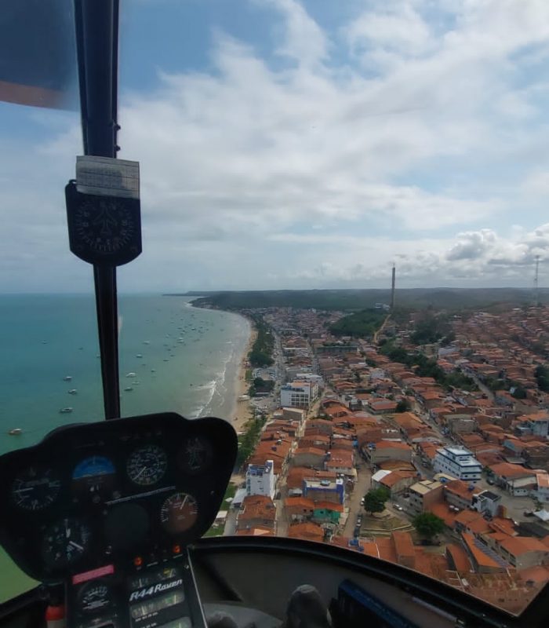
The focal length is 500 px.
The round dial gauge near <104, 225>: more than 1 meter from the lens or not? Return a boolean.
False
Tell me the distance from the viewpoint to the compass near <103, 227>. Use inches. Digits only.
20.6
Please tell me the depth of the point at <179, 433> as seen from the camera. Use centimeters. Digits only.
48.3
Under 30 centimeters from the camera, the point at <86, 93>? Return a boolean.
False
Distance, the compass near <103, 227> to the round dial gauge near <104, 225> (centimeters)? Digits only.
0.2
